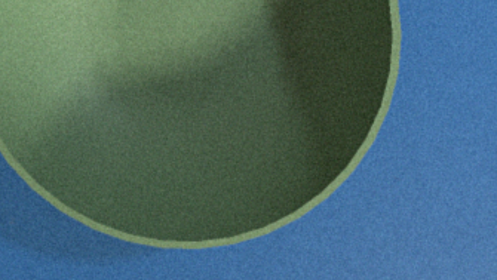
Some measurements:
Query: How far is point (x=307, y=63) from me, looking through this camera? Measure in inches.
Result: Around 11.4 inches
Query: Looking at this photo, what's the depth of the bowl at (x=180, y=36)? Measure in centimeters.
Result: Around 29.4 centimeters
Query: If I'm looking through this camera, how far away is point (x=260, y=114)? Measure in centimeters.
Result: Around 30.0 centimeters
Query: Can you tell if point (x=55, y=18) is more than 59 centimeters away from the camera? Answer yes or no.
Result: No
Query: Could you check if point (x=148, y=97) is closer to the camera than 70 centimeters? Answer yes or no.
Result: Yes
